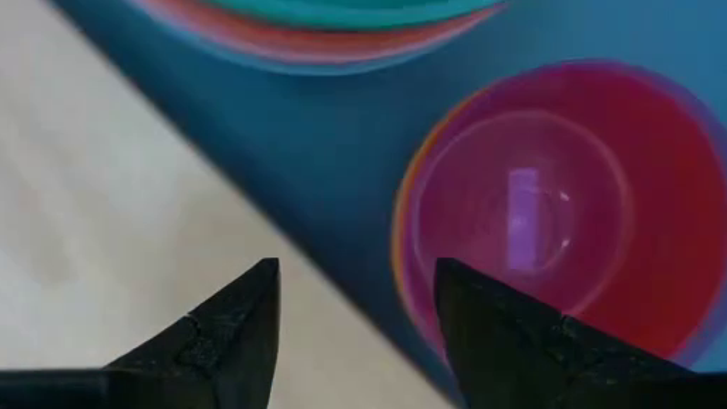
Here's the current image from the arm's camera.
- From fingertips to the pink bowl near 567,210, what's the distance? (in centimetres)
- 11.8 centimetres
